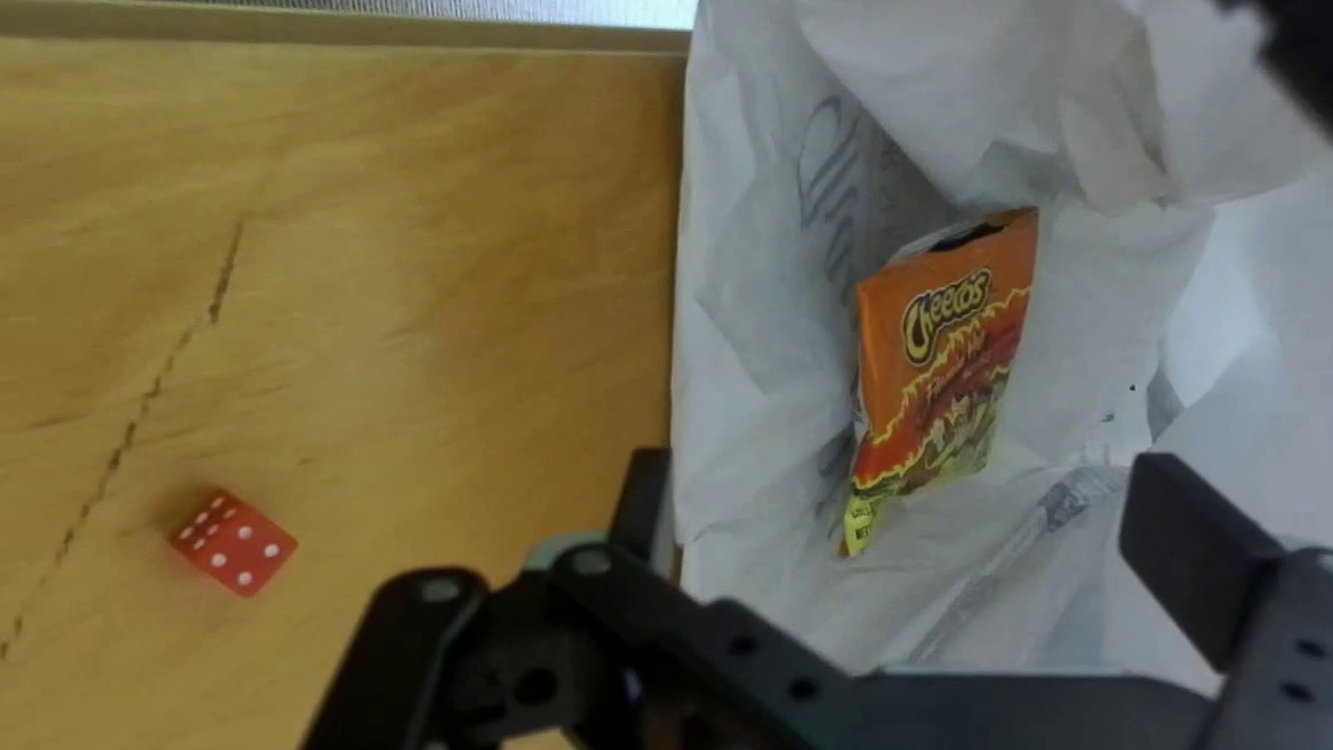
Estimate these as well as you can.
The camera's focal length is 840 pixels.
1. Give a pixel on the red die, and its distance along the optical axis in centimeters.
(235,540), 17.1 centimeters
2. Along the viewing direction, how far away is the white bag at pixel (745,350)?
28.9 centimeters
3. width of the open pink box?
I don't see the open pink box anywhere in the frame.
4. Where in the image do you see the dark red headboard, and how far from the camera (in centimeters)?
This photo doesn't show any dark red headboard.
